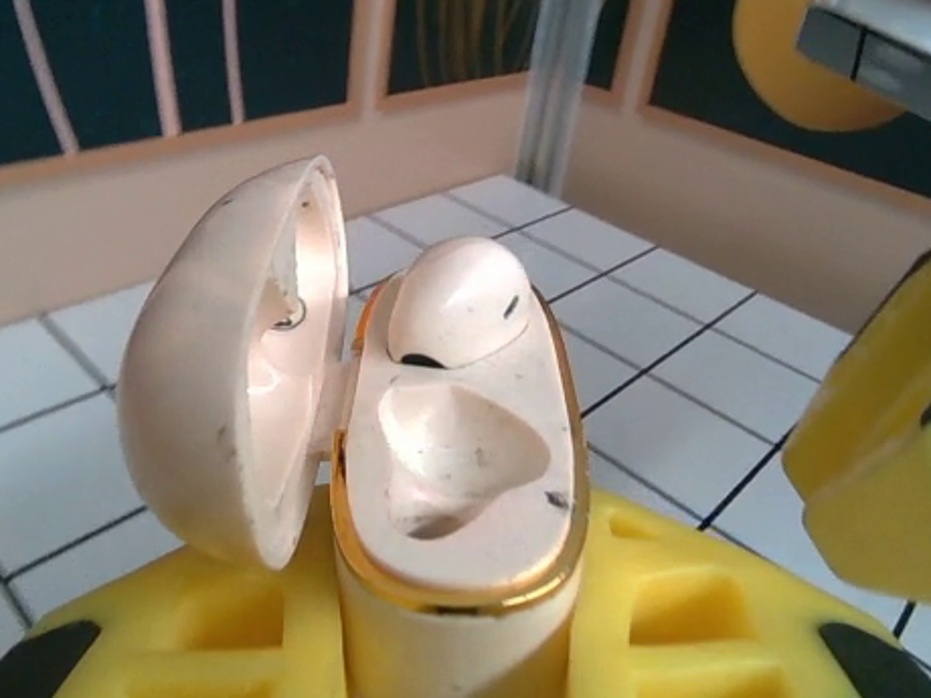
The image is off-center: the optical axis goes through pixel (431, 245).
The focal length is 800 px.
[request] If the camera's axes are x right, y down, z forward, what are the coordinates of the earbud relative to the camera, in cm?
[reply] (0.3, 0.5, 8.4)
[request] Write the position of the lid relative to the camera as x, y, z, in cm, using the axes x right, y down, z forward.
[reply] (-1.5, 0.9, 6.0)
